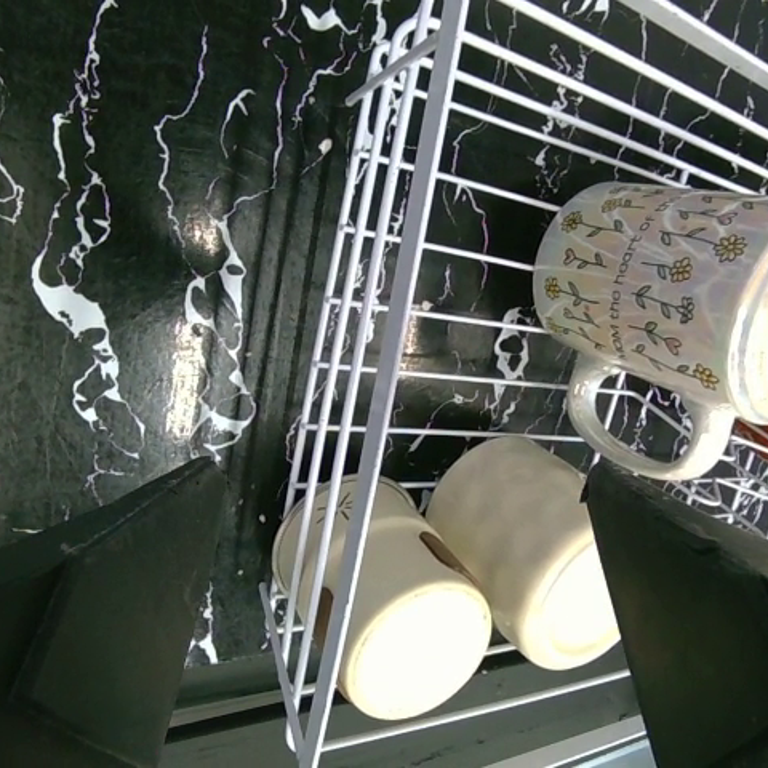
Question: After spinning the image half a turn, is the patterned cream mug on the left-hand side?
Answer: yes

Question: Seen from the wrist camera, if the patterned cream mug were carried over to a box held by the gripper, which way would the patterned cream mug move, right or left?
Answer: left

